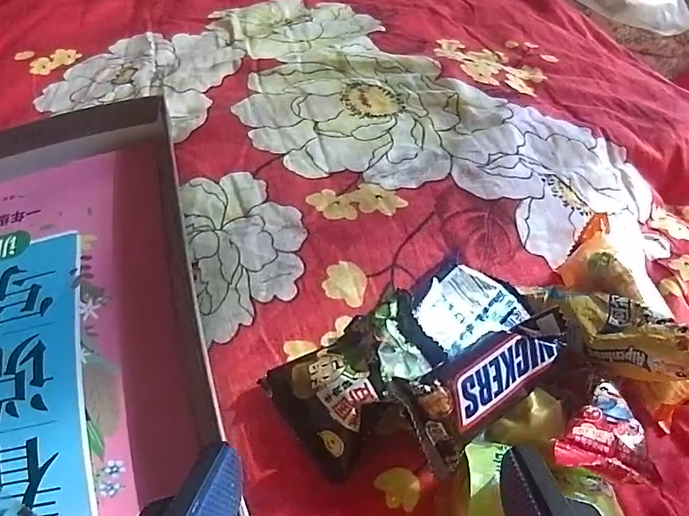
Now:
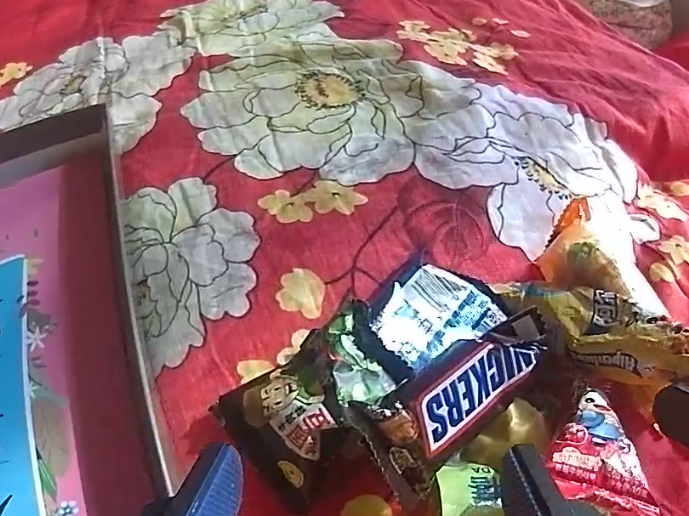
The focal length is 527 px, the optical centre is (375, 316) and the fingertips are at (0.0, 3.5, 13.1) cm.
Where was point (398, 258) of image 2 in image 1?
[434, 258]
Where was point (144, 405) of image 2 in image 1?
[200, 373]
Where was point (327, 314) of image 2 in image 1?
[368, 304]
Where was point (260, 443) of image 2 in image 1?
[305, 414]
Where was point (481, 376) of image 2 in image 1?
[509, 362]
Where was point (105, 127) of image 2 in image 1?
[161, 119]
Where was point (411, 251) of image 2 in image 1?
[446, 252]
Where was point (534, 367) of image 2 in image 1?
[555, 359]
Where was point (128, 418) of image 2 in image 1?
[179, 387]
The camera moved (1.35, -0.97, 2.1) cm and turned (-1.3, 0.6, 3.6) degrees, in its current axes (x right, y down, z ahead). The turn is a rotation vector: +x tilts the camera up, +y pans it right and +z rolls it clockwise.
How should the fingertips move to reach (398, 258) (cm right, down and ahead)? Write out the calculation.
In image 1: (434, 258)
Lens distortion: small
Without the rotation = (434, 258) rotated by (1.3, -0.6, -3.6) degrees = (424, 243)
Shift in x = 424 - 398 = 26 px
Pixels from centre = 424 - 375 = 49 px
Depth = (focal length * move right - pixels from centre * move ahead) / shift = (527 * 1.35 - 49 * 2.1) / 26 = (711.45 - 102.9) / 26 = 608.55 / 26 = 23.4 cm
Right of the camera = (x - centre x) * depth / focal length = (398 - 375) * 23.4 / 527 = 1.0 cm
Down from the camera = (y - centre y) * depth / focal length = (258 - 316) * 23.4 / 527 = -2.6 cm
From the fingertips = (right, down, depth) - fingertips = (1.0, -2.6, 23.4) - (0.0, 3.5, 13.1) = (1.0, -6.1, 10.3) cm
If I closed now, would that point be between the fingertips? no
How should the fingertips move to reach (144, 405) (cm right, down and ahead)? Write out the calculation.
In image 1: (200, 373)
Lens distortion: too large to triangulate
Depth by eye: about 16.0 cm
Right of the camera: about -7.6 cm
Down from the camera: about 2.9 cm
From the fingertips = (right, down, depth) - fingertips = (-7.6, 2.9, 16.0) - (0.0, 3.5, 13.1) = (-7.6, -0.6, 2.9) cm
If I closed now, would that point be between the fingertips? no
